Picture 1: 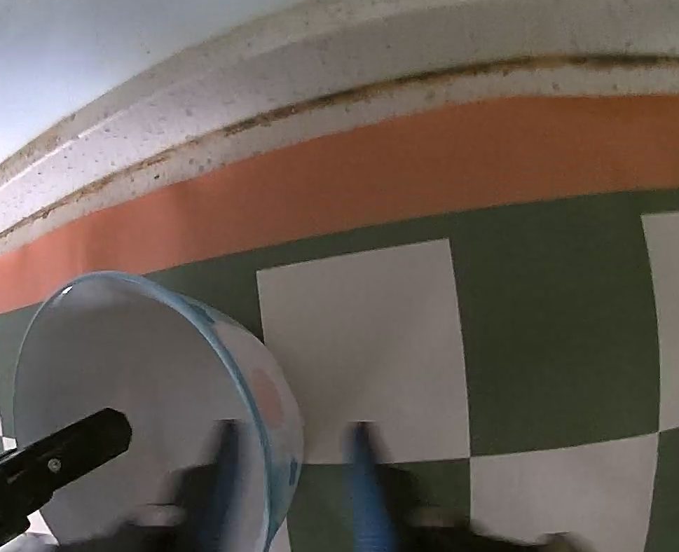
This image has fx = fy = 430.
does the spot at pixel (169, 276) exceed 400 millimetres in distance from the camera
no
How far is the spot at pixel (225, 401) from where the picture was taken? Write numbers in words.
one hundred fifty-six millimetres
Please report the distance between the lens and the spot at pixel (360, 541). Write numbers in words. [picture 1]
one hundred forty millimetres
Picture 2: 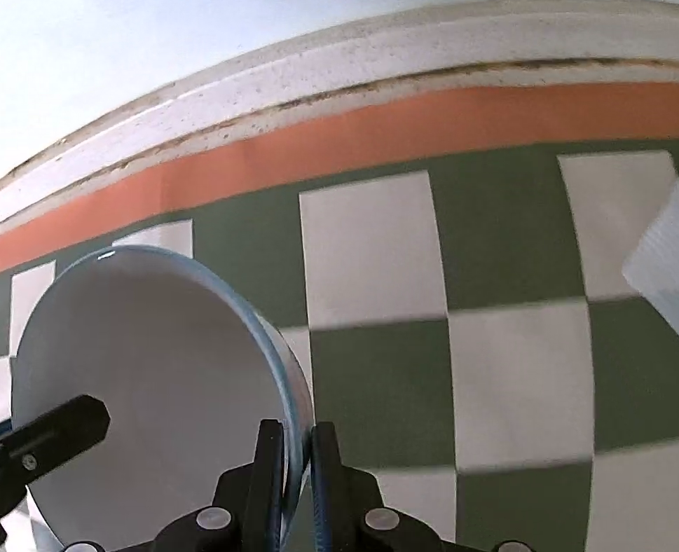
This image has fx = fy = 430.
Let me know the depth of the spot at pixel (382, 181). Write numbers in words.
two hundred twenty-five millimetres
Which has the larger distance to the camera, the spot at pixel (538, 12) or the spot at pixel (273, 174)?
the spot at pixel (273, 174)
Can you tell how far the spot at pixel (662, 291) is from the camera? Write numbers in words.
one hundred seventy-four millimetres
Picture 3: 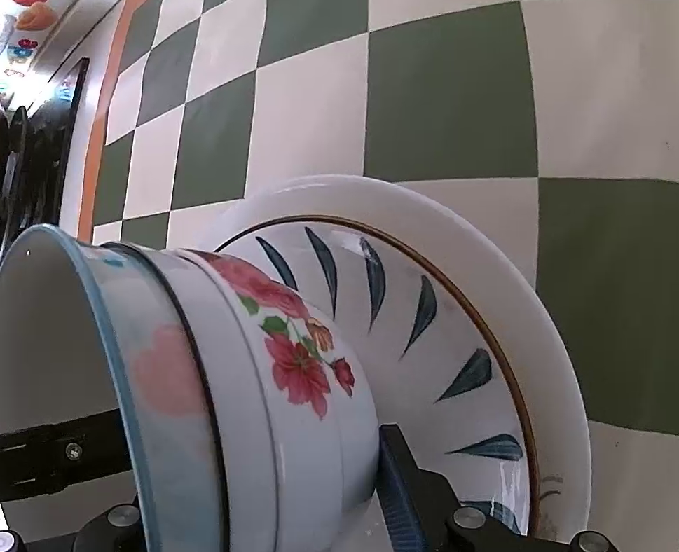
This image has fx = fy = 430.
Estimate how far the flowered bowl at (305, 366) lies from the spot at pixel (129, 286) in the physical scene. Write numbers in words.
forty-one millimetres
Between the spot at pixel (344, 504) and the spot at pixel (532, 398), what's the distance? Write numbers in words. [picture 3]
fifty-one millimetres
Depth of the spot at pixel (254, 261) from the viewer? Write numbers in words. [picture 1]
one hundred sixty-one millimetres
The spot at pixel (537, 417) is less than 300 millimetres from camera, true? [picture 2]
yes
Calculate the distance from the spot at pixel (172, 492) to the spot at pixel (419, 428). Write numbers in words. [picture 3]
seventy-five millimetres
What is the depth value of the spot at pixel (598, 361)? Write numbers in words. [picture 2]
one hundred eighty millimetres
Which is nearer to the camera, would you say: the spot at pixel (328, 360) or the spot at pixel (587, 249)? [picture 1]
the spot at pixel (587, 249)
